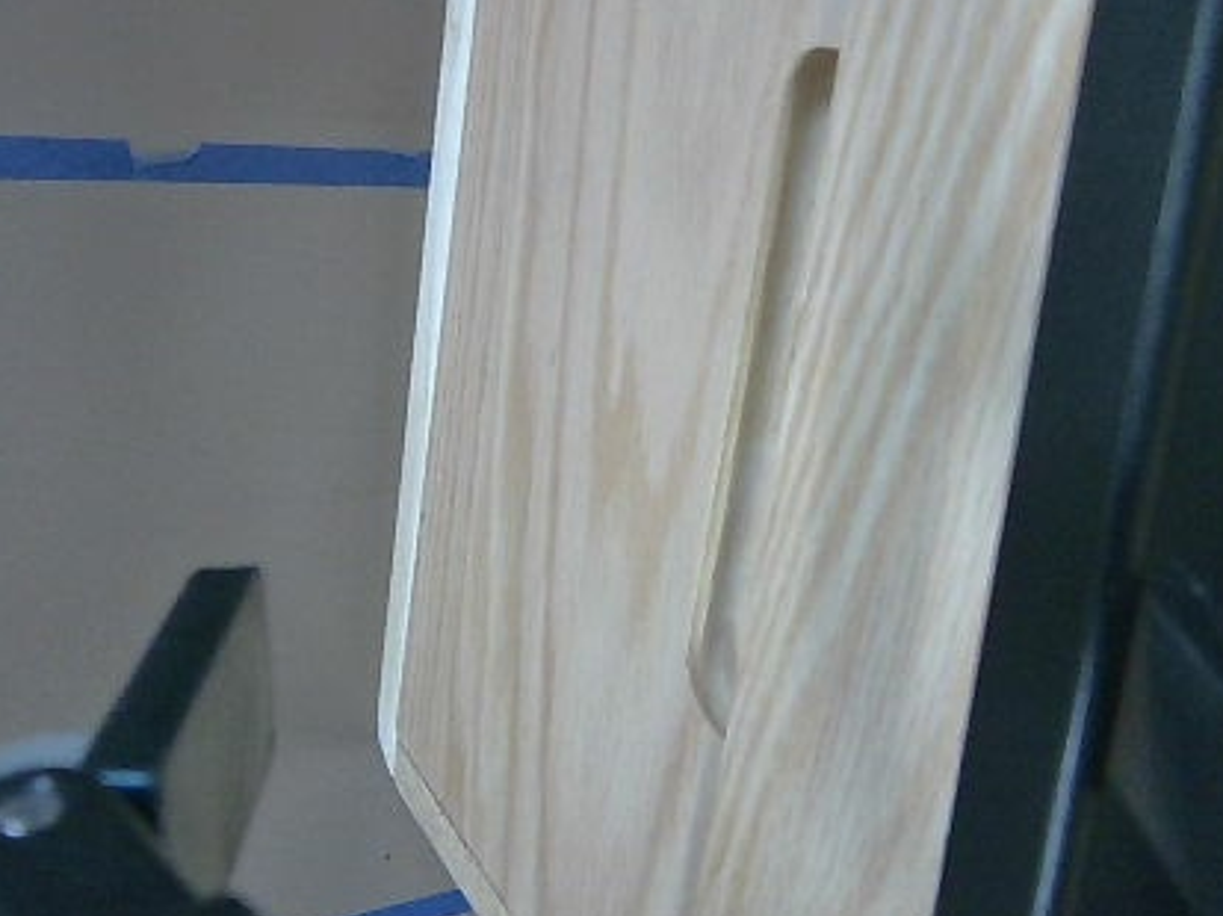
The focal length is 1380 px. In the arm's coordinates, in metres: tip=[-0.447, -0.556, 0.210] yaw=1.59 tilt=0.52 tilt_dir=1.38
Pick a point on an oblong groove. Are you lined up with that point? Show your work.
Oblong groove: pixel (763, 394)
Where the gripper would land: (222, 204)
Error right in the image ≈ 0.056 m
Error up in the image ≈ -0.009 m
Image right, in the arm's axes = (cos(yaw), sin(yaw)) = (cos(1.59), sin(1.59)) = (-0.019, 1.000)
Image up, in the arm's axes = (-sin(yaw), cos(yaw)) = (-1.000, -0.019)
Move = error right · image right + error up · image up = 0.056 · (-0.019, 1.000) + (-0.009) · (-1.000, -0.019) = (0.008, 0.056) m
New position = tip + move = (-0.447, -0.556) + (0.008, 0.056) = (-0.439, -0.500) m
Length of the move = √(0.008² + 0.056²) = 0.057 m
Lined up (within 0.02 m)? 0.057 ≥ 0.02, so no
